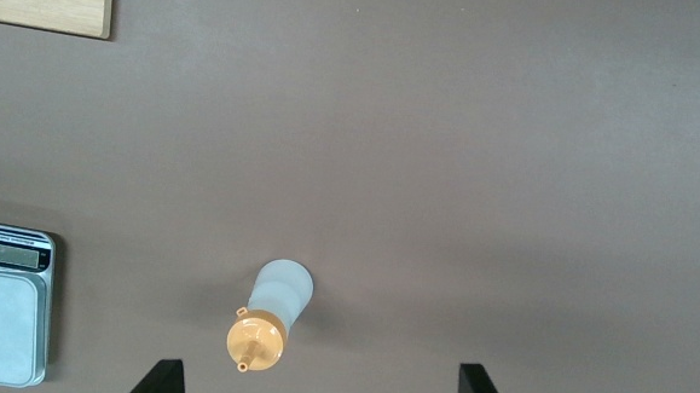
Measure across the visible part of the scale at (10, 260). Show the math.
Real span ≈ 19.9 cm
Edge pixels: (10, 226), (10, 386)
Span in pixels = 386 − 226 = 160 px
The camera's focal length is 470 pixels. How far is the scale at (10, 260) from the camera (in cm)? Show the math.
Distance from the camera = focal length × real span ÷ span in pixels = 470 × 19.9 ÷ 160 = 58.5 cm
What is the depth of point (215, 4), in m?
0.530
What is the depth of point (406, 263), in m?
0.579
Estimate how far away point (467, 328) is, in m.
0.592
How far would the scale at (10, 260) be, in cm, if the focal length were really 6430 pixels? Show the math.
Distance from the camera = focal length × real span ÷ span in pixels = 6430 × 19.9 ÷ 160 = 799.7 cm
